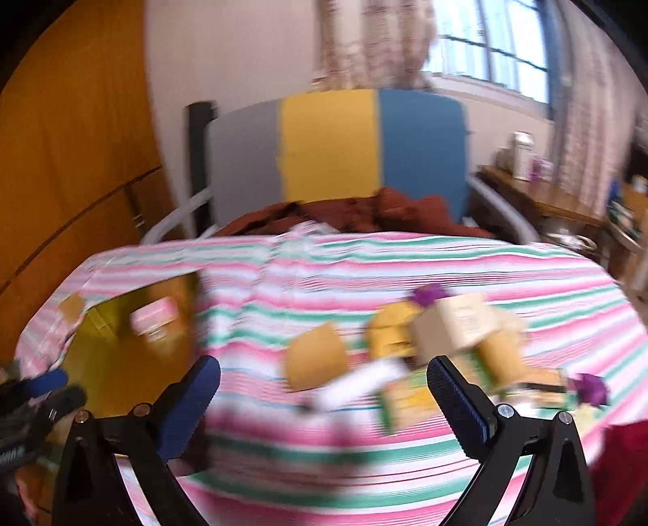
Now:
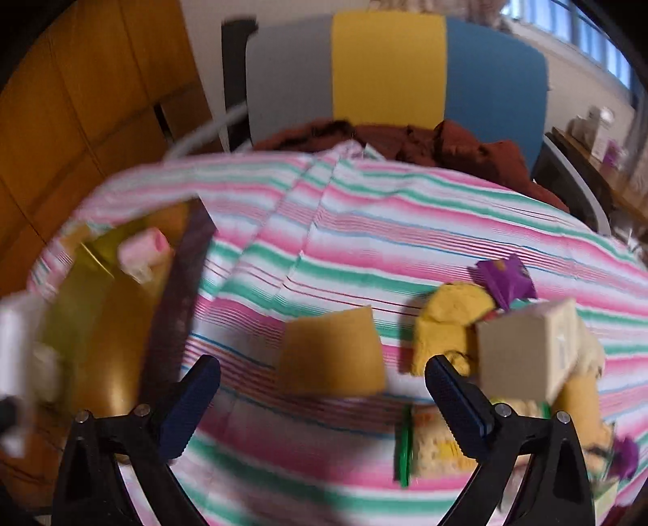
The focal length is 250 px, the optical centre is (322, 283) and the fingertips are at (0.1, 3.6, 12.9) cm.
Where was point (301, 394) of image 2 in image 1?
[301, 391]
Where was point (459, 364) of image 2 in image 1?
[401, 350]
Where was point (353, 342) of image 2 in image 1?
[330, 349]
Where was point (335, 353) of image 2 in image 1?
[320, 358]
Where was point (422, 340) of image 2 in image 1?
[374, 341]
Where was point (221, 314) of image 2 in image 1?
[233, 352]
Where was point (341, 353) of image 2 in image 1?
[324, 357]
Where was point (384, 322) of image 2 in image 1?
[349, 340]
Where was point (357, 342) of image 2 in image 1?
[333, 349]
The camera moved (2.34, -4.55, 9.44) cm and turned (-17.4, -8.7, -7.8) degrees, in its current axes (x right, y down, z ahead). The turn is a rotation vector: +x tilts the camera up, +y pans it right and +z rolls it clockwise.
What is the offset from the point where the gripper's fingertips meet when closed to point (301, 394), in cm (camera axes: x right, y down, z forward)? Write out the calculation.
In image 1: (301, 391)
Lens distortion: small
Without the rotation = (301, 391) rotated by (17.4, 8.7, 7.8) degrees = (331, 308)
Parallax in y = 308 - 394 = -86 px
Pixels from centre = 308 - 283 = 25 px
Depth = (focal length × move down - pixels from centre × move ahead) / parallax = (250 × (-4.55) - 25 × 9.44) / (-86) = (-1137.5 - 236) / (-86) = -1373.5 / (-86) = 16.0 cm
Right of the camera ≈ -1.5 cm
Down from the camera ≈ 7.7 cm
From the fingertips = (right, down, depth) - fingertips = (-1.5, 7.7, 16.0) - (0.1, 3.6, 12.9) = (-1.6, 4.1, 3.1) cm
Would closing now pinch that exact spot? no
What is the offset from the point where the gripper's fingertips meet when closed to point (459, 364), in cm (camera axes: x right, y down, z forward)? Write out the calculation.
In image 1: (401, 350)
Lens distortion: too large to triangulate
Depth ≈ 14.5 cm
Right of the camera ≈ 9.3 cm
Down from the camera ≈ 5.5 cm
From the fingertips = (right, down, depth) - fingertips = (9.3, 5.5, 14.5) - (0.1, 3.6, 12.9) = (9.2, 1.9, 1.6) cm
Would closing now pinch that exact spot? no
